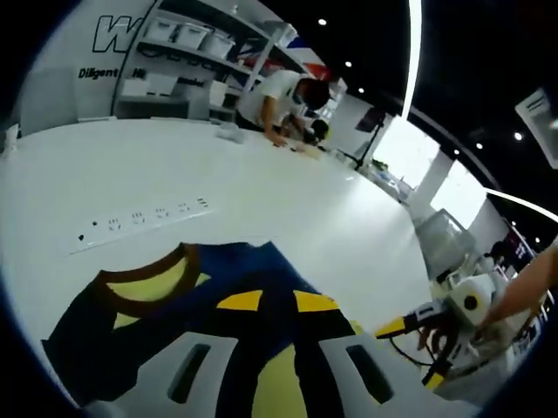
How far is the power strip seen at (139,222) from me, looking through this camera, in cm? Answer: Close to 20.9 cm.
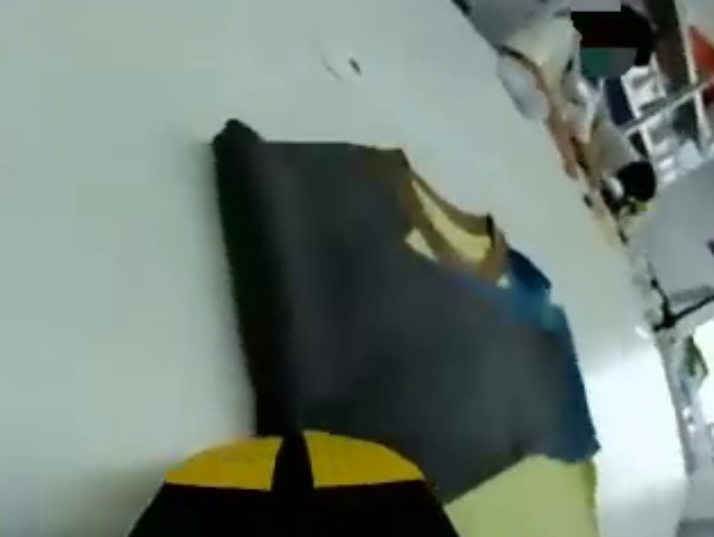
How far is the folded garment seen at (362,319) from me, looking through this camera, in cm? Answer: Close to 19.2 cm.
